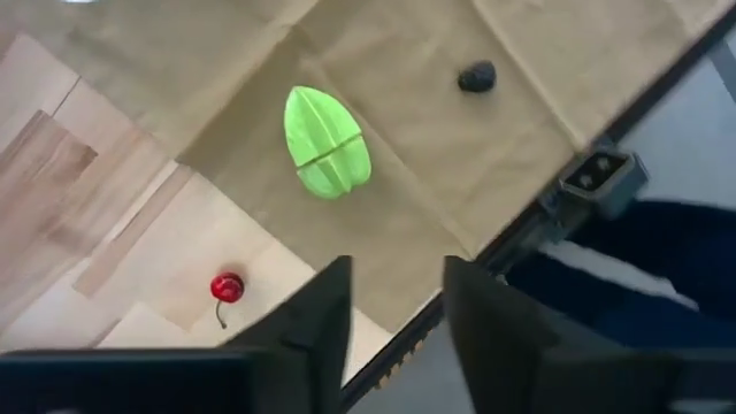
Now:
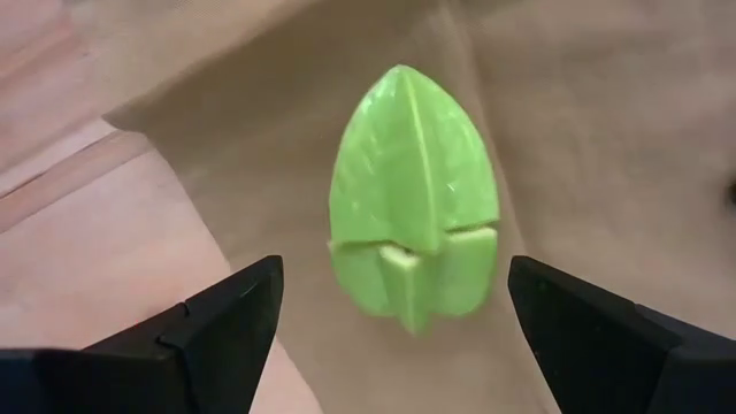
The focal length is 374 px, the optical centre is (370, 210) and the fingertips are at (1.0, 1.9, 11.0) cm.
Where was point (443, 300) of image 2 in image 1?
[354, 176]
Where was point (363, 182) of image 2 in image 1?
[299, 135]
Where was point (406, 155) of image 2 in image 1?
[312, 119]
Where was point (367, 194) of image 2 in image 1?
[302, 139]
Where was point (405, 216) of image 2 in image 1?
[320, 140]
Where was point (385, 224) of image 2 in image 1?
[316, 149]
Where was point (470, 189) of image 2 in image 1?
[344, 122]
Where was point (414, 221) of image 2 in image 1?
[326, 143]
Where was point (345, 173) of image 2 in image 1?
[290, 135]
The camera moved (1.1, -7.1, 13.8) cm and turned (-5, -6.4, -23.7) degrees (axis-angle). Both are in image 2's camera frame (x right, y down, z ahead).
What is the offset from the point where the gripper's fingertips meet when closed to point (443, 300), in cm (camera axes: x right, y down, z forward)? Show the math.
Match in image 1: (354, 176)
Lens distortion: small
Corrected for the turn = (354, 176) rotated by (5, 6.4, 23.7) degrees = (417, 148)
Shift in y = 148 - 300 = -152 px
Pixels from centre = 148 - 210 = -62 px
Depth = (focal length × move down - pixels from centre × move ahead) / shift = (374 × (-7.1) - (-62) × 13.8) / (-152) = (-2655.4 - (-855.6)) / (-152) = -1799.8 / (-152) = 11.8 cm
Right of the camera = (x - centre x) × depth / focal length = (443 - 370) × 11.8 / 374 = 2.3 cm
Down from the camera = (y - centre y) × depth / focal length = (300 - 210) × 11.8 / 374 = 2.8 cm
Offset = (right, down, depth) - fingertips = (2.3, 2.8, 11.8) - (1.0, 1.9, 11.0) = (1.3, 0.9, 0.8) cm
Between the fingers? maybe
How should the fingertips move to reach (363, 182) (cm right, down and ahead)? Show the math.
Match in image 1: (299, 135)
Lens distortion: small
Corrected for the turn = (299, 135) rotated by (5, 6.4, 23.7) degrees = (382, 88)
Shift in y = 88 - 182 = -94 px
Pixels from centre = 88 - 210 = -122 px
Depth = (focal length × move down - pixels from centre × move ahead) / shift = (374 × (-7.1) - (-122) × 13.8) / (-94) = (-2655.4 - (-1683.6)) / (-94) = -971.8 / (-94) = 10.3 cm
Right of the camera = (x - centre x) × depth / focal length = (363 - 370) × 10.3 / 374 = -0.2 cm
Down from the camera = (y - centre y) × depth / focal length = (182 - 210) × 10.3 / 374 = -0.8 cm
Offset = (right, down, depth) - fingertips = (-0.2, -0.8, 10.3) - (1.0, 1.9, 11.0) = (-1.2, -2.7, -0.7) cm
Between the fingers? no
